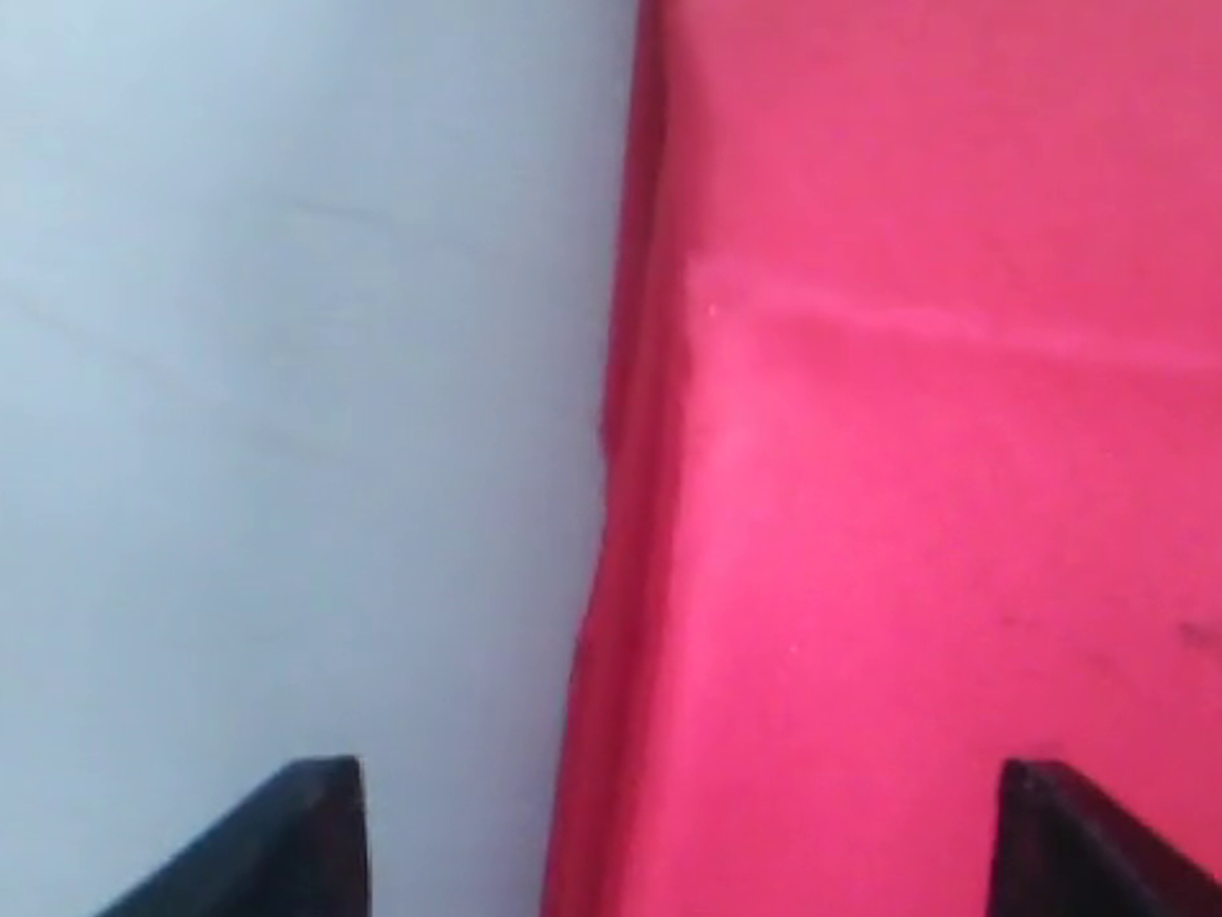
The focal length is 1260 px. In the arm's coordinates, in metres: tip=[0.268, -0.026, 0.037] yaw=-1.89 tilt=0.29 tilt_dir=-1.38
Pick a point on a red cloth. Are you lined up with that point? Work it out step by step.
Red cloth: at (1053, 414)
Where the gripper would land: (588, 669)
Offset right in the picture ≈ 0.066 m
Offset up in the picture ≈ 0.032 m
Picture right, in the arm's axes = (cos(yaw), sin(yaw)) = (cos(-1.89), sin(-1.89)) = (-0.314, -0.949)
Picture up, in the arm's axes = (-sin(yaw), cos(yaw)) = (0.949, -0.314)
Move = offset right · picture right + offset up · picture up = 0.066 · (-0.314, -0.949) + 0.032 · (0.949, -0.314) = (0.010, -0.073) m
New position = tip + move = (0.268, -0.026) + (0.010, -0.073) = (0.278, -0.099) m
Distance to move = √(0.010² + (-0.073)²) = 0.074 m
Lined up (within 0.02 m)? 0.074 ≥ 0.02, so no
